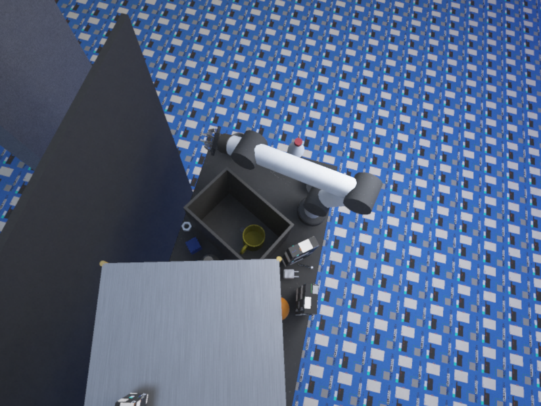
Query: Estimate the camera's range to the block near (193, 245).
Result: 1.207m
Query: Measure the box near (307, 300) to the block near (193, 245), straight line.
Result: 0.450m
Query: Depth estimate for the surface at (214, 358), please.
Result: 0.558m
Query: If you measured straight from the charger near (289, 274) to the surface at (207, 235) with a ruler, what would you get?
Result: 0.330m
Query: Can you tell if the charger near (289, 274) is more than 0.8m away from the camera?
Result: Yes
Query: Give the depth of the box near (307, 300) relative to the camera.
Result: 1.041m
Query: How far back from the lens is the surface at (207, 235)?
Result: 1.170m
